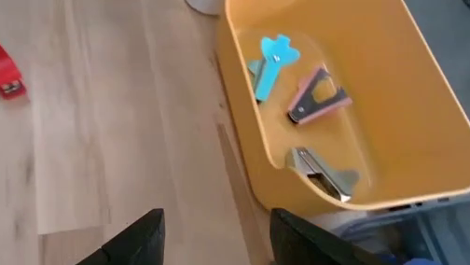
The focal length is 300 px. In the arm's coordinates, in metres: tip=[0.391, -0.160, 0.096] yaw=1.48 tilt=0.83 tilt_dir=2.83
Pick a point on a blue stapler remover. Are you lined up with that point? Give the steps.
Blue stapler remover: at (279, 55)
Where the gripper would land, going straight down: (174, 259)
Gap right in the picture ≈ 0.070 m
Gap up in the picture ≈ 0.150 m
Picture right, in the arm's axes = (cos(yaw), sin(yaw)) = (cos(1.48), sin(1.48)) = (0.091, 0.996)
Picture up, in the arm's axes = (-sin(yaw), cos(yaw)) = (-0.996, 0.091)
Move = gap right × picture right + gap up × picture up = 0.070 × (0.091, 0.996) + 0.150 × (-0.996, 0.091) = (-0.143, 0.083) m
New position = tip + move = (0.391, -0.160) + (-0.143, 0.083) = (0.248, -0.077) m
Length of the move = √((-0.143)² + 0.083²) = 0.165 m
Lined up (within 0.02 m)? 0.165 ≥ 0.02, so no
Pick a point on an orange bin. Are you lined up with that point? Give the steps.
Orange bin: at (399, 136)
Where the gripper would land, going straight down: (174, 259)
Gap right in the picture ≈ 0.172 m
Gap up in the picture ≈ 0.094 m
Picture right, in the arm's axes = (cos(yaw), sin(yaw)) = (cos(1.48), sin(1.48)) = (0.091, 0.996)
Picture up, in the arm's axes = (-sin(yaw), cos(yaw)) = (-0.996, 0.091)
Move = gap right × picture right + gap up × picture up = 0.172 × (0.091, 0.996) + 0.094 × (-0.996, 0.091) = (-0.078, 0.180) m
New position = tip + move = (0.391, -0.160) + (-0.078, 0.180) = (0.313, 0.020) m
Length of the move = √((-0.078)² + 0.180²) = 0.196 m
Lined up (within 0.02 m)? 0.196 ≥ 0.02, so no
